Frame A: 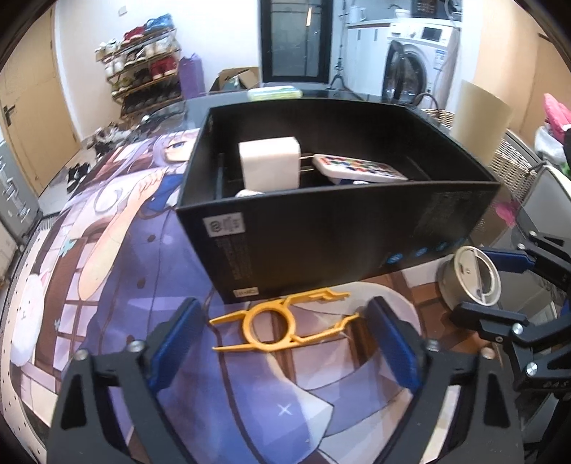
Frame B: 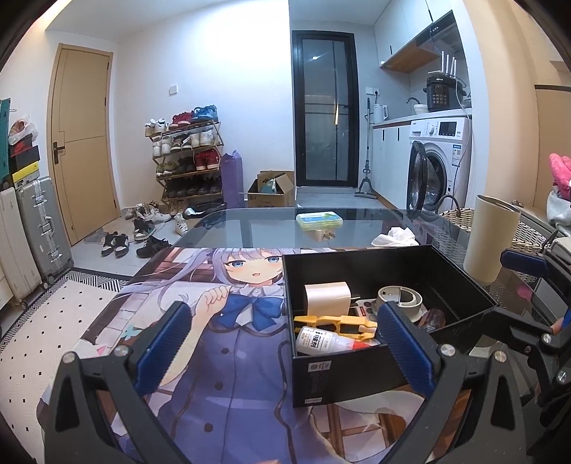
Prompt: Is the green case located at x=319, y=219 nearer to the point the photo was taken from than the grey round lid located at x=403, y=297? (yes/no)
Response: no

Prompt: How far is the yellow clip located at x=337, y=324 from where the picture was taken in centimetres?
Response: Close to 18.3 cm.

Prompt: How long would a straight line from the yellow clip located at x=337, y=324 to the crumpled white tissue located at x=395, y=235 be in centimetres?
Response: Somewhere around 26.3 cm.

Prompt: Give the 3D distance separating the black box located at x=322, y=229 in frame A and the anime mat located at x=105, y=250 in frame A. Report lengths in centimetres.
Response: Roughly 17.9 cm.

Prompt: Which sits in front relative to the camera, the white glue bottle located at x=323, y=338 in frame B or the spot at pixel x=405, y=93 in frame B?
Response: The white glue bottle located at x=323, y=338 in frame B is nearer.

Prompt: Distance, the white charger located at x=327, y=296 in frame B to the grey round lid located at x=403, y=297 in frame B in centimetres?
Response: Around 8.9 cm, point to point.

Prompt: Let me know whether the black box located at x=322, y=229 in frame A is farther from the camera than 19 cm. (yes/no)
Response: no

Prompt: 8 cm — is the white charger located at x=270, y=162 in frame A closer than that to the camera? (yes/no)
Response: no

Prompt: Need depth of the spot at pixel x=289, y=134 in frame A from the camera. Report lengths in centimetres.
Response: 16.8 cm from the camera.

